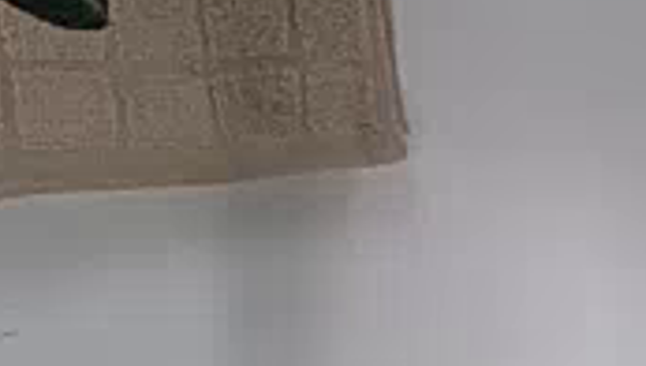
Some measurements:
Tell me how far into the scene pixel (408, 158) sits, measured from the camera.
29.1 centimetres
Please report the distance between the lens and pixel (323, 293).
28.4 centimetres
At what distance from the camera does pixel (311, 315) appear?
28.3 centimetres
Distance of pixel (203, 13) from the lens?
27.2 centimetres
